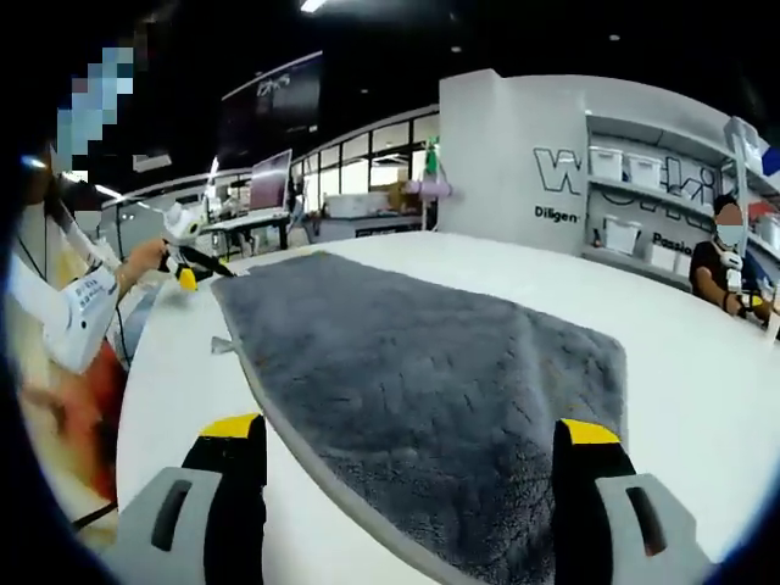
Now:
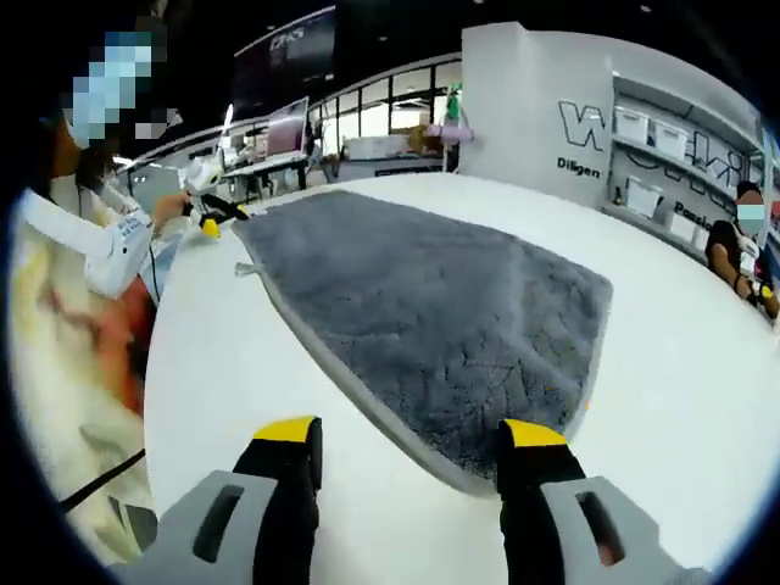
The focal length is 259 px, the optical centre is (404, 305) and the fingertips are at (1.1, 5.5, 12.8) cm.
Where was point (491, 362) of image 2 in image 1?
[530, 475]
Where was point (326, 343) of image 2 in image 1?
[327, 463]
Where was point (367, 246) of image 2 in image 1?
[358, 323]
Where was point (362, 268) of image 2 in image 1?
[356, 353]
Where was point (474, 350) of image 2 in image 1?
[510, 464]
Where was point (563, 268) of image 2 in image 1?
[575, 336]
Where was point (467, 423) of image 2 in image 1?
[513, 549]
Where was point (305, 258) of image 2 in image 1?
[289, 337]
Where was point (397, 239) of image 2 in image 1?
[391, 314]
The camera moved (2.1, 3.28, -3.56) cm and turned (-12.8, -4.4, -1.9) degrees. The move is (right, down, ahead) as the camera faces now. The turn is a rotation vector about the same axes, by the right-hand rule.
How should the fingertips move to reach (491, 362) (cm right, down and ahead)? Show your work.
Same point in image 1: (530, 475)
Lens distortion: too large to triangulate
Depth by eye ≈ 15.9 cm
Right of the camera ≈ 5.7 cm
Down from the camera ≈ 3.7 cm
Offset = (right, down, depth) - fingertips = (5.7, 3.7, 15.9) - (1.1, 5.5, 12.8) = (4.6, -1.8, 3.1) cm
If I closed now, would that point be between the fingertips? no
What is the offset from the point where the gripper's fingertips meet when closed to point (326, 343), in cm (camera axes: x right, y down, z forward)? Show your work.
Same point in image 1: (327, 463)
Lens distortion: too large to triangulate
Depth by eye ≈ 18.3 cm
Right of the camera ≈ -5.8 cm
Down from the camera ≈ 2.8 cm
Offset = (right, down, depth) - fingertips = (-5.8, 2.8, 18.3) - (1.1, 5.5, 12.8) = (-6.9, -2.7, 5.5) cm
If I closed now, would that point be between the fingertips? no
